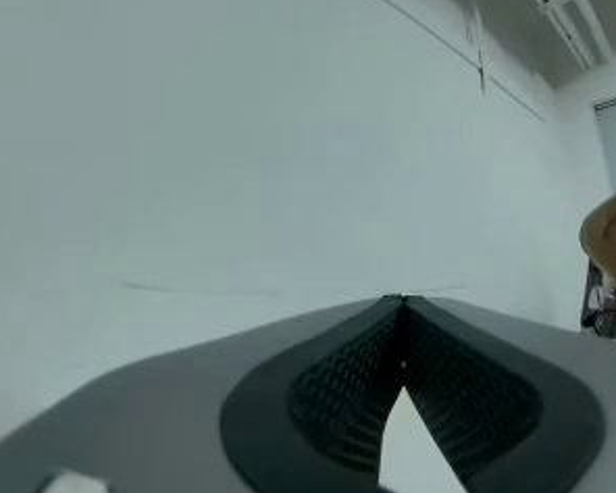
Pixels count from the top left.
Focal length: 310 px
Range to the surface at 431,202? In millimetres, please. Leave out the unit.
981
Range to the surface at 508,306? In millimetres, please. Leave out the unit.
1193
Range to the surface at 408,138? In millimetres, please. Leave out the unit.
943
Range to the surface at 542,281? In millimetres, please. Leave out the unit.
1370
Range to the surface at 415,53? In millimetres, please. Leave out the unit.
977
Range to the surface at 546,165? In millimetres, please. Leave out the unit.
1531
